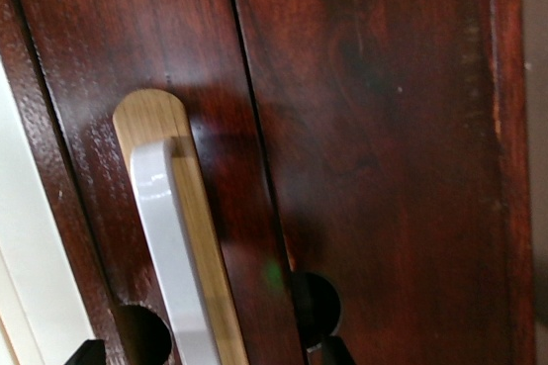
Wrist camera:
Q: Is the handle near x=171, y=288 right of the gripper or left of it? Answer in JSON.
A: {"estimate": "left"}
Q: camera image wise should i go up or down to be aiming at the handle near x=171, y=288
Answer in JSON.
A: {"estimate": "up"}
Q: Estimate the camera's range to the handle near x=171, y=288. Measure in inches. Answer in JSON.
A: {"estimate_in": 5.6}
